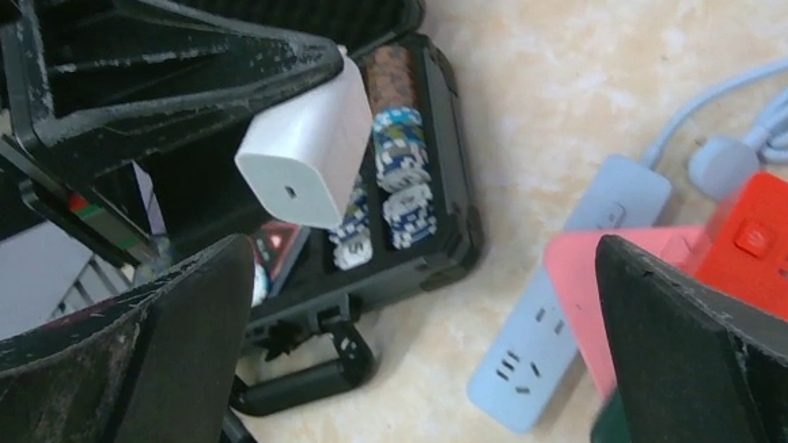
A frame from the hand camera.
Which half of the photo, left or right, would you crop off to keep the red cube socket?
Left
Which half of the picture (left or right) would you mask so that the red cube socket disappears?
Right
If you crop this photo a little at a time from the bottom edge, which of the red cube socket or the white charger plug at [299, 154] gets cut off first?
The red cube socket
